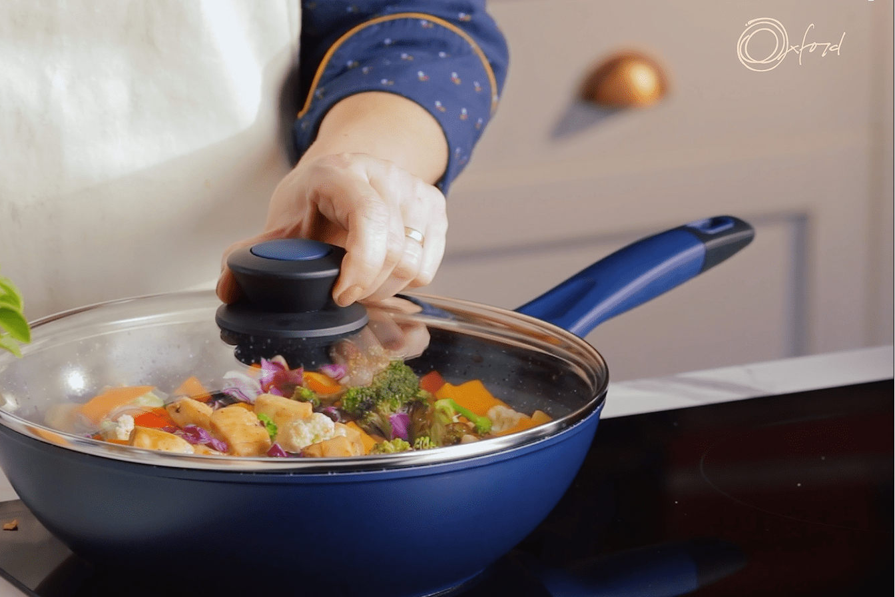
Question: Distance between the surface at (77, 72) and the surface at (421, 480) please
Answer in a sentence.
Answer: It's about 47.7 cm.

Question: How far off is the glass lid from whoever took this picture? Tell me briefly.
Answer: About 72.8 cm.

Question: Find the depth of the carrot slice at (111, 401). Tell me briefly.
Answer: Maybe 74.7 cm.

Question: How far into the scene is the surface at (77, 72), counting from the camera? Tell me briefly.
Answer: Looks like 101.8 cm.

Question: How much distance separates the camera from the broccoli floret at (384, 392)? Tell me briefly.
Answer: 72.4 cm, roughly.

